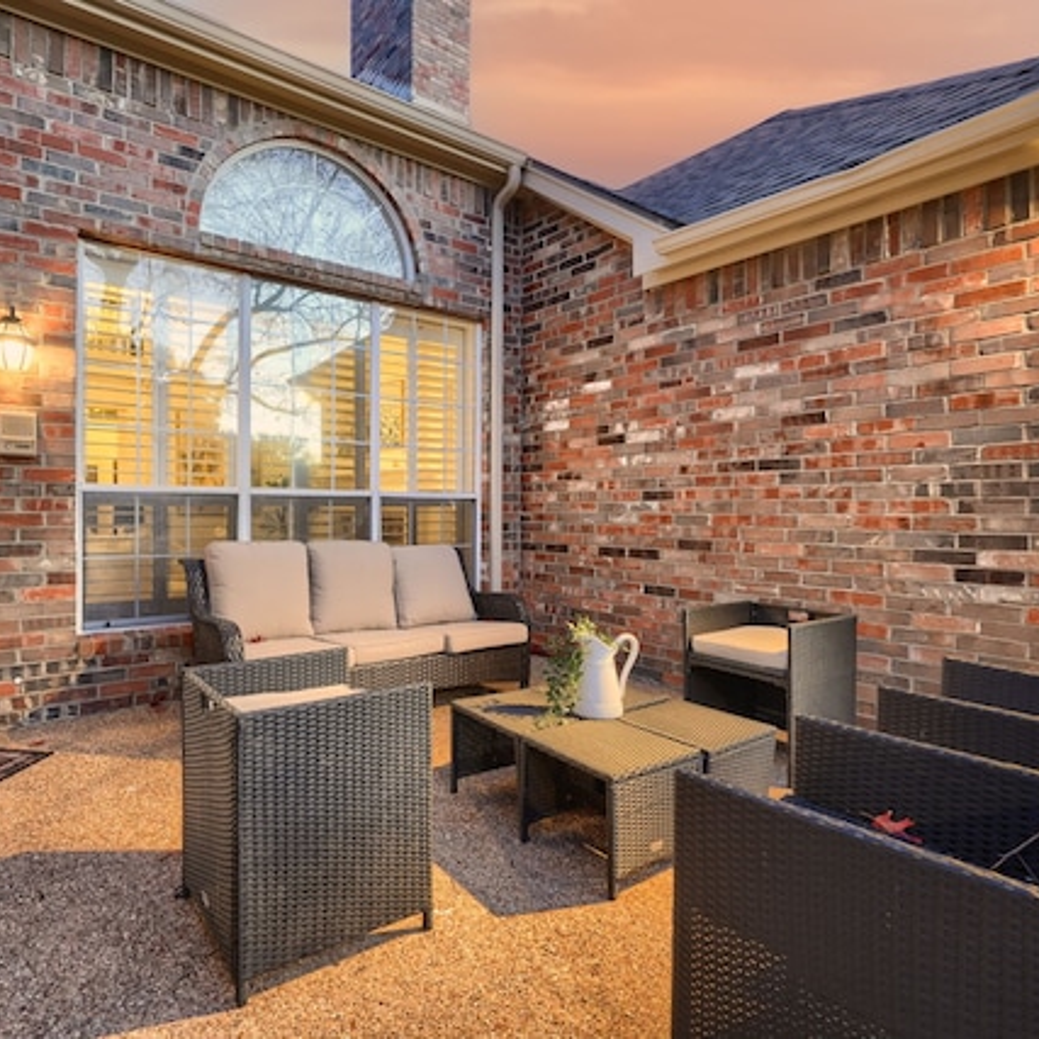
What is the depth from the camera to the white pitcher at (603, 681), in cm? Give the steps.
Edge pixels: (592, 634), (592, 719)
Real size parallel to the image plane ~ 32.5 cm
Size in pixels = 719 - 634 = 85 px
Focal length ~ 730 px
Distance = focal length * real size / size in pixels = 730 * 32.5 / 85 = 279.1 cm
